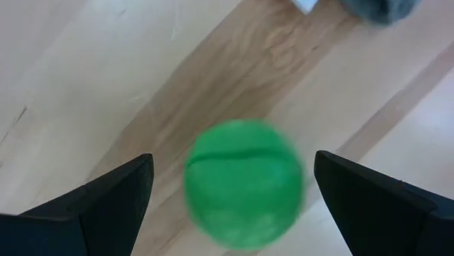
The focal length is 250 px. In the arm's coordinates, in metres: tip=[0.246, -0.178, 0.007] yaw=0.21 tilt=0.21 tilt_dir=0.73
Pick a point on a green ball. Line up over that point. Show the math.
Green ball: pixel (244, 171)
Going straight down, the gripper lands at: (233, 163)
Offset right in the image ~ -0.003 m
Offset up in the image ~ 0.008 m, after correcting for the viewing angle (in raw pixels, the point is below the landing spot)
Image right, in the arm's axes = (cos(yaw), sin(yaw)) = (cos(0.21), sin(0.21)) = (0.978, 0.208)
Image up, in the arm's axes = (-sin(yaw), cos(yaw)) = (-0.208, 0.978)
Move = offset right * image right + offset up * image up = -0.003 * (0.978, 0.208) + 0.008 * (-0.208, 0.978) = (-0.005, 0.007) m
Goal = tip + move = (0.246, -0.178) + (-0.005, 0.007) = (0.241, -0.171) m
Length of the move = sqrt((-0.005)**2 + 0.007**2) = 0.009 m
Lined up before moving (within 0.02 m)? 0.009 < 0.02, so yes
